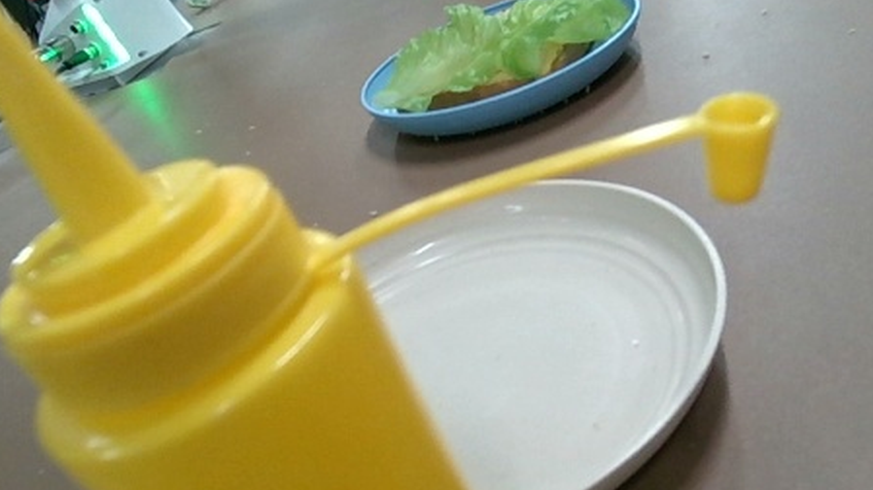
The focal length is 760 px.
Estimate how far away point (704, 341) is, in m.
0.234
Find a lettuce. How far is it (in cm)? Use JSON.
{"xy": [481, 47], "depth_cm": 48.3}
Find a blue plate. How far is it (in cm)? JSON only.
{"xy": [504, 109], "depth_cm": 44.0}
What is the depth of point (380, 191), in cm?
45.0
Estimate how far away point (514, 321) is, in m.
0.300
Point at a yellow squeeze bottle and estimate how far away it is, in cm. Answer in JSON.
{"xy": [232, 403], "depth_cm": 8.5}
